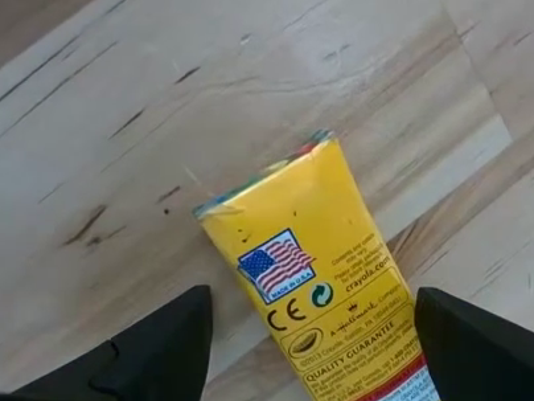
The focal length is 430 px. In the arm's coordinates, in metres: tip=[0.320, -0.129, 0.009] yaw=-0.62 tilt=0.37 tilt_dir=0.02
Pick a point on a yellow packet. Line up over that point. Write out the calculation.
Yellow packet: at (339, 322)
Spot straight below the gripper: (311, 308)
Gap right in the picture ≈ 0.000 m
Gap up in the picture ≈ 0.001 m
Picture right, in the arm's axes = (cos(yaw), sin(yaw)) = (cos(-0.62), sin(-0.62)) = (0.814, -0.581)
Picture up, in the arm's axes = (-sin(yaw), cos(yaw)) = (0.581, 0.814)
Move = gap right × picture right + gap up × picture up = 0.000 × (0.814, -0.581) + 0.001 × (0.581, 0.814) = (0.001, 0.001) m
Goal = tip + move = (0.320, -0.129) + (0.001, 0.001) = (0.321, -0.128) m
Length of the move = √(0.001² + 0.001²) = 0.001 m
Already lined up (within 0.02 m)? 0.001 < 0.02, so yes
